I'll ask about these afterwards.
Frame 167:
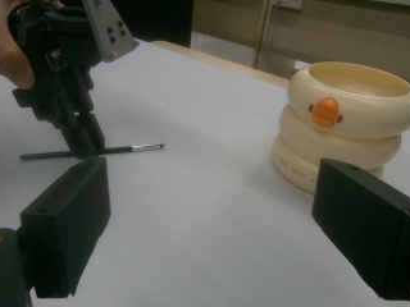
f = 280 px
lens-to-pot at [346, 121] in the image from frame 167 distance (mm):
215
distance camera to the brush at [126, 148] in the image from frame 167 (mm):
299
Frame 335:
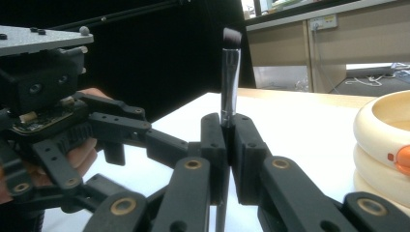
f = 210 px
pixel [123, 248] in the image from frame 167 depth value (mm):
206
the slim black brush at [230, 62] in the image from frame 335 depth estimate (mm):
86
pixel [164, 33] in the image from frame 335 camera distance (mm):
1324
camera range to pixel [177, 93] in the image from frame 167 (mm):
425
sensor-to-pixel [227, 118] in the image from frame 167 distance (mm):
374
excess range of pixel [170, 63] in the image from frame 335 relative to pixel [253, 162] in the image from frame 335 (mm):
1284
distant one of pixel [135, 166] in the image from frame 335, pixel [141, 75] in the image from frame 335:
pixel [141, 75] in the image from frame 335
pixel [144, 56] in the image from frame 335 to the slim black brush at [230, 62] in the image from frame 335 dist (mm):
1271
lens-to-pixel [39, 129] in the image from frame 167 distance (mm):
316
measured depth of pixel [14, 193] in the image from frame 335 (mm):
108
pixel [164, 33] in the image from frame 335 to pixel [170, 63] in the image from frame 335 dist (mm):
187
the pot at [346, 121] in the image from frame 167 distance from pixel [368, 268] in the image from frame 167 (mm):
159
